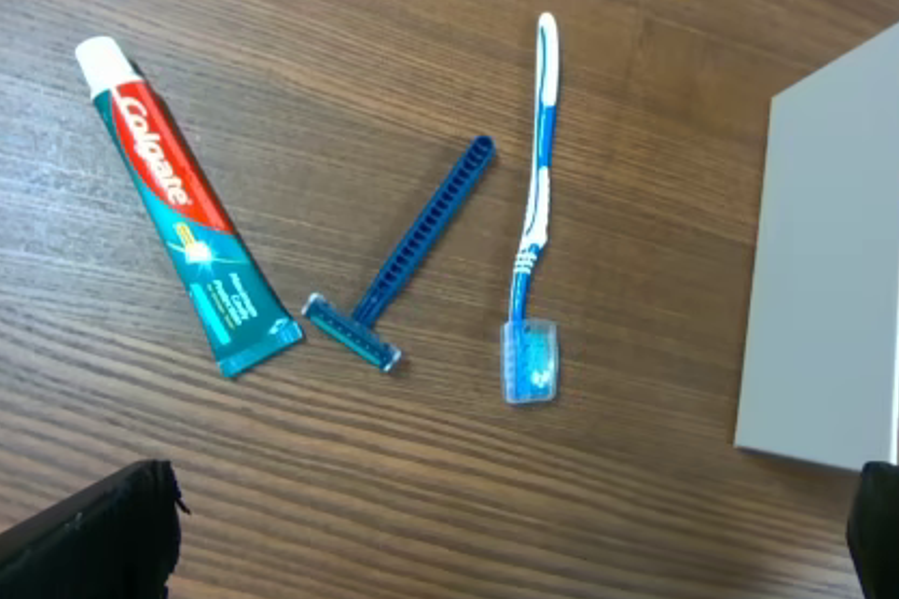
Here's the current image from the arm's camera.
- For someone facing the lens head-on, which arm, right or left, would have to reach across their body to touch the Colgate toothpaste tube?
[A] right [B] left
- B
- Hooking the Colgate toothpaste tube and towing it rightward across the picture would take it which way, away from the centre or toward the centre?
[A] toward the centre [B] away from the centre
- A
